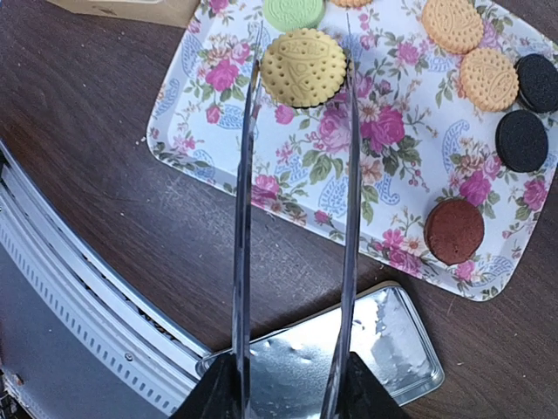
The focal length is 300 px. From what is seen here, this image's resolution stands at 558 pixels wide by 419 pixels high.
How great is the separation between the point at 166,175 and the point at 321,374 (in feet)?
0.677

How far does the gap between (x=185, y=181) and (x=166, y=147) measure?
31 mm

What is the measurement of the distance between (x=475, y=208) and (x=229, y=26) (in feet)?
0.726

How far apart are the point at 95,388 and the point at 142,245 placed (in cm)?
24.2

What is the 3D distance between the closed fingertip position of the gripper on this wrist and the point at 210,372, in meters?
0.028

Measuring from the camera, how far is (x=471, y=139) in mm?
177

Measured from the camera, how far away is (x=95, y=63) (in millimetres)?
226

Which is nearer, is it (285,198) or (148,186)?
(285,198)

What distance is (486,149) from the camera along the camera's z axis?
17.6 centimetres

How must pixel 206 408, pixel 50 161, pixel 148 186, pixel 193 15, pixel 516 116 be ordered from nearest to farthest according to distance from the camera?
pixel 206 408 < pixel 516 116 < pixel 193 15 < pixel 148 186 < pixel 50 161

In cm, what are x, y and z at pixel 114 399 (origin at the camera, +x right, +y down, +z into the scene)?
(-21.4, 24.3, 27.8)

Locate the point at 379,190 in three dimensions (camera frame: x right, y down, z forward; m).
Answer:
(0.065, -0.011, 0.195)

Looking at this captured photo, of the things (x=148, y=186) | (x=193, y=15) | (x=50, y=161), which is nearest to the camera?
(x=193, y=15)

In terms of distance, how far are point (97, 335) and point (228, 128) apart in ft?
0.882

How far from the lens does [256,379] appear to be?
0.232 metres

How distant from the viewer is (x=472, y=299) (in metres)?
0.194

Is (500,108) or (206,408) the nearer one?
(206,408)

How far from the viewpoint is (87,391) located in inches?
11.33

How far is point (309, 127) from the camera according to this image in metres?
0.197

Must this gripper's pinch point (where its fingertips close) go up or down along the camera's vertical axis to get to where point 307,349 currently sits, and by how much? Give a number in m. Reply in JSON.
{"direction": "down", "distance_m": 0.059}

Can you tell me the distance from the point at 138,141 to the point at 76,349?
0.903 feet

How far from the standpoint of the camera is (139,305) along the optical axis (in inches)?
9.79

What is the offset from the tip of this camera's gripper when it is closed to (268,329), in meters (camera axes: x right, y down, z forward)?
(-0.014, 0.045, 0.136)

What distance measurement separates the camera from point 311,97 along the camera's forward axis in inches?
5.79

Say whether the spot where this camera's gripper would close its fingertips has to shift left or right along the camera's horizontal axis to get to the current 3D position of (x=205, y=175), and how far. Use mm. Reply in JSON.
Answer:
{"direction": "left", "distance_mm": 57}

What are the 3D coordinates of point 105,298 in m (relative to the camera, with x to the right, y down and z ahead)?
(-0.182, 0.094, 0.256)

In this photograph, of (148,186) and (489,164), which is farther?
(148,186)
